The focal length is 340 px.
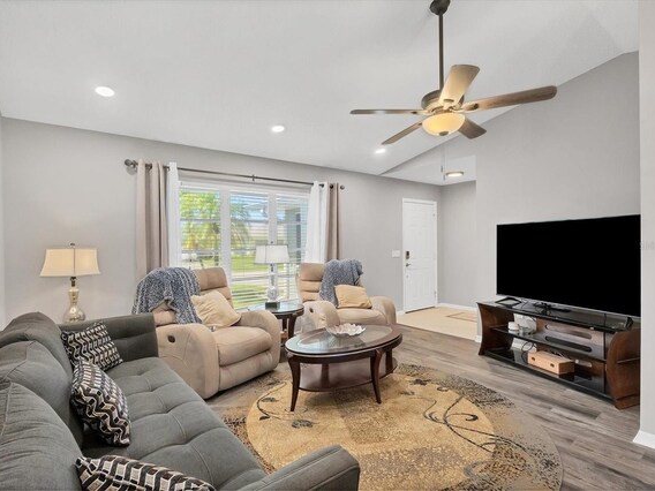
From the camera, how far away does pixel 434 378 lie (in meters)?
3.18

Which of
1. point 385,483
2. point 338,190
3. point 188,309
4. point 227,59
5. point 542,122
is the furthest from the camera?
point 338,190

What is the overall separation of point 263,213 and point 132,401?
3.16 metres

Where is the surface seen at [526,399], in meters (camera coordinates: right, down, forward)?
(1.61, 1.25, 2.82)

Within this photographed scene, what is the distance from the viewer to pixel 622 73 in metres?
3.24

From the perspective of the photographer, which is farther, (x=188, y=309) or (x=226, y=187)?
(x=226, y=187)

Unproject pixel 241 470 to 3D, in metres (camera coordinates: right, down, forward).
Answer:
(-0.32, 0.83, 1.23)

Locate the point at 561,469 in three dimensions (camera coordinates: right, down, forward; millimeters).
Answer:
(1299, 1254, 1953)

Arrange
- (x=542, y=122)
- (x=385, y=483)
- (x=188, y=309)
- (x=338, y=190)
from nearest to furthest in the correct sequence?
1. (x=385, y=483)
2. (x=188, y=309)
3. (x=542, y=122)
4. (x=338, y=190)

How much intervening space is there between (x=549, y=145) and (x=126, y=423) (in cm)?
444

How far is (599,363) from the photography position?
3.10 m

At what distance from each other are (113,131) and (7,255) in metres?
1.51

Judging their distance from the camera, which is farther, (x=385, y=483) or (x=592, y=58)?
(x=592, y=58)

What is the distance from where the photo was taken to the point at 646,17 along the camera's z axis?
7.43 feet

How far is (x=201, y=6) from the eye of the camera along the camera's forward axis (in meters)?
2.09

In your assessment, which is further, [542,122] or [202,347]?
[542,122]

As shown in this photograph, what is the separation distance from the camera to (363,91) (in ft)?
11.1

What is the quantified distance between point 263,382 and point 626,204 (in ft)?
12.2

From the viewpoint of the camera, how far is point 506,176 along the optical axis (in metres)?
4.16

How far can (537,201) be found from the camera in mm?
3874

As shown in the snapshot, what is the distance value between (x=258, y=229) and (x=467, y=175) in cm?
371

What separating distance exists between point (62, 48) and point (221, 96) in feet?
3.94

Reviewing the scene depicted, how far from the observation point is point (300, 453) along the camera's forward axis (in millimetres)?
2014
